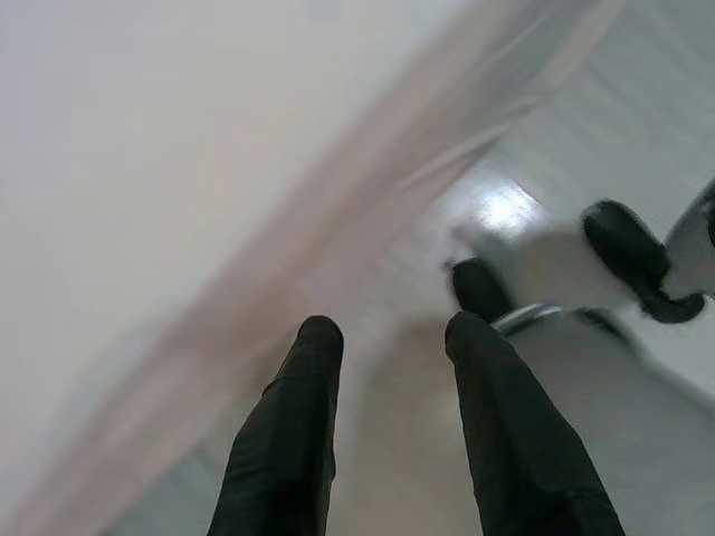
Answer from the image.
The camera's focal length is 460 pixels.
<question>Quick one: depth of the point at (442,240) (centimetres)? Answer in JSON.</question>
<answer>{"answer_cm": 61.5}</answer>
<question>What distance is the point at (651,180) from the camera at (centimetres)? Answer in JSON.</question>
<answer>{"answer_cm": 58.1}</answer>
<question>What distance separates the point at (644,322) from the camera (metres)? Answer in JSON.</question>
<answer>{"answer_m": 0.591}</answer>
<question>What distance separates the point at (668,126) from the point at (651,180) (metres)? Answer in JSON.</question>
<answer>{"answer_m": 0.069}</answer>
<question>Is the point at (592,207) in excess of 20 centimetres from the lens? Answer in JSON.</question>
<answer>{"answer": true}</answer>
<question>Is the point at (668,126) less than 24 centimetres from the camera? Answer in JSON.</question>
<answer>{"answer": false}</answer>
